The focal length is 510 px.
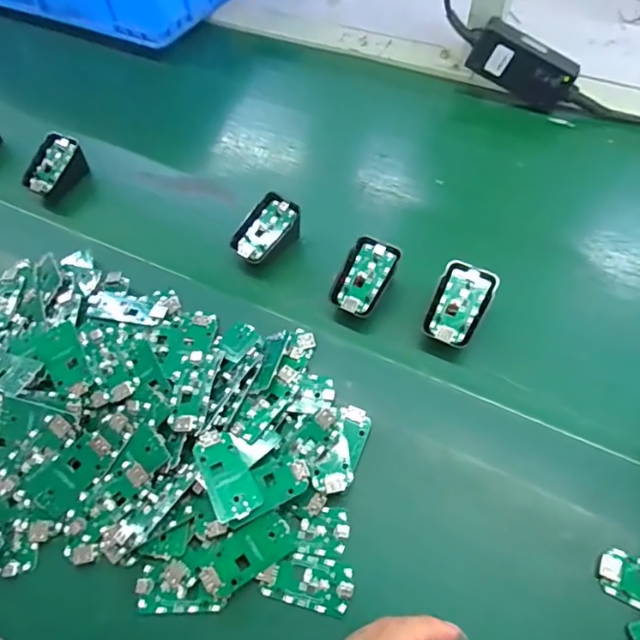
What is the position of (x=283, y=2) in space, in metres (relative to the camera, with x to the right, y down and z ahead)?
(-0.054, -0.475, 0.762)

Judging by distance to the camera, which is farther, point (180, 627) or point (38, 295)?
point (38, 295)

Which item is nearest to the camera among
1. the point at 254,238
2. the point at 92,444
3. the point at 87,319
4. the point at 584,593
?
the point at 584,593

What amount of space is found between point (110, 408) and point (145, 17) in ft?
1.790

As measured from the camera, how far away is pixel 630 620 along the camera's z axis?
0.316m

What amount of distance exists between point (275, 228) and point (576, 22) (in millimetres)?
550

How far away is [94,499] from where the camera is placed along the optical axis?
1.197 feet

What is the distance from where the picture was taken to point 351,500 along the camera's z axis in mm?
366

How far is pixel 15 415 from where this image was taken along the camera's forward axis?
38.0 centimetres

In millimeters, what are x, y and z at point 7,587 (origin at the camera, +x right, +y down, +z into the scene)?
(-218, 187, 356)

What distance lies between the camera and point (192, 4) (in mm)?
713

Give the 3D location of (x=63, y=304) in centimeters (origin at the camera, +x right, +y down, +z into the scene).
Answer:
(-22.0, -1.3, 43.8)

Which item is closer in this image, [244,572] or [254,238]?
[244,572]

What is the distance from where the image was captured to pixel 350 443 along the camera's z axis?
0.376m

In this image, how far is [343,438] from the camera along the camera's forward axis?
0.377 m

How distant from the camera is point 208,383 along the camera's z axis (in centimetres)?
39.1

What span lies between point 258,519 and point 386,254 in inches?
9.42

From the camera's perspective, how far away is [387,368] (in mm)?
417

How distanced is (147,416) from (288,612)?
169mm

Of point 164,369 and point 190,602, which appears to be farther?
point 164,369

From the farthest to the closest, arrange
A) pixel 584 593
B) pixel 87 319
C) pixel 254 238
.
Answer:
pixel 254 238 > pixel 87 319 > pixel 584 593

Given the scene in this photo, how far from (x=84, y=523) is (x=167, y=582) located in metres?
0.074

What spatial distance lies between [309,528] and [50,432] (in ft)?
0.656
